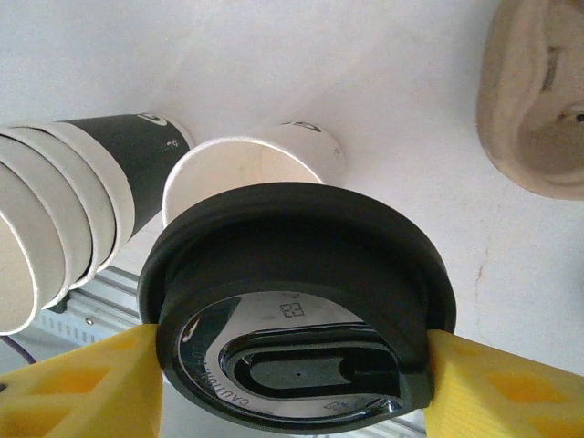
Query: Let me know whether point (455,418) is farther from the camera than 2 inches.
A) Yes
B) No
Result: A
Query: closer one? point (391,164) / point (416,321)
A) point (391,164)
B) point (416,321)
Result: B
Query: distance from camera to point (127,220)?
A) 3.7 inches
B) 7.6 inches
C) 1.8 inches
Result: B
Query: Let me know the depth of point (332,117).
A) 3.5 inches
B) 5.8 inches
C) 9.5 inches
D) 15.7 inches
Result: C
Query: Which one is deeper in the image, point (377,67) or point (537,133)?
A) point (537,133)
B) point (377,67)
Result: B
